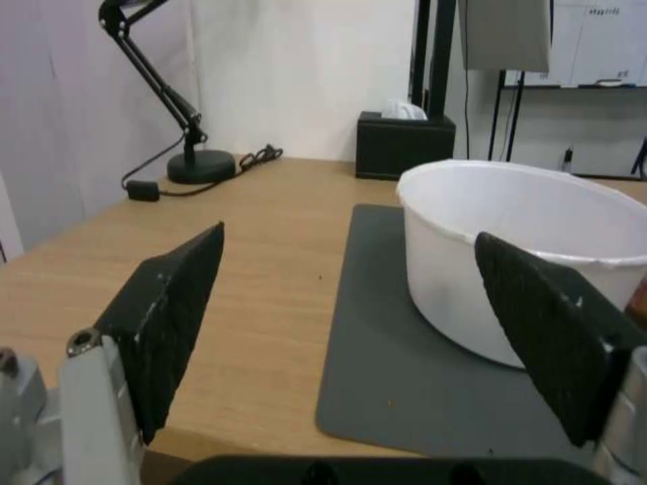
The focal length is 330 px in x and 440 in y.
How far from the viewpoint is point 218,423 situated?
24.1 centimetres

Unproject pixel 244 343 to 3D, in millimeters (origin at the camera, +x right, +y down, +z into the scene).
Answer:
(-74, 71, 308)

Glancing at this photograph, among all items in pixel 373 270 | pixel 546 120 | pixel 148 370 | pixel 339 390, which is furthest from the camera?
pixel 546 120

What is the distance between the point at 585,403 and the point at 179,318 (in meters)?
0.11

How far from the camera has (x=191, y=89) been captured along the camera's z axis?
81.4 cm

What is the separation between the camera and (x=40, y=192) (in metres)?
0.83

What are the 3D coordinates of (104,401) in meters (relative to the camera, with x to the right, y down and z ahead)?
(-0.042, 0.023, 0.063)

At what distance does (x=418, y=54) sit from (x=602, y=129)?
89.33 inches

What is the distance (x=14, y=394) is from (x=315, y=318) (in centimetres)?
28.0

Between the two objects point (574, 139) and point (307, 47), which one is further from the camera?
point (574, 139)

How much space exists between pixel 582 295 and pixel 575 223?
0.35 m

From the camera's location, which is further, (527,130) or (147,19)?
(527,130)

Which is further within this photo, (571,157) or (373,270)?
(571,157)

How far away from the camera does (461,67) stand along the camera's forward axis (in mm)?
2606

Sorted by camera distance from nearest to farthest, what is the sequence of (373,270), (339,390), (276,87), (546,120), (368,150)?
(339,390) < (373,270) < (368,150) < (276,87) < (546,120)

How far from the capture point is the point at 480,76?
2.63 m

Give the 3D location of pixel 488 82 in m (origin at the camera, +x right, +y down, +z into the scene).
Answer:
(1.346, -0.983, 2.629)

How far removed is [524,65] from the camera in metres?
1.61

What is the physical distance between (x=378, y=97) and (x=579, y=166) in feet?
9.20

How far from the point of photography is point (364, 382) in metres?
0.27

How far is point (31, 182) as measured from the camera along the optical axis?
0.81 meters

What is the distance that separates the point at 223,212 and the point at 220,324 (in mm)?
257

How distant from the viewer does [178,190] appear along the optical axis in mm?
637
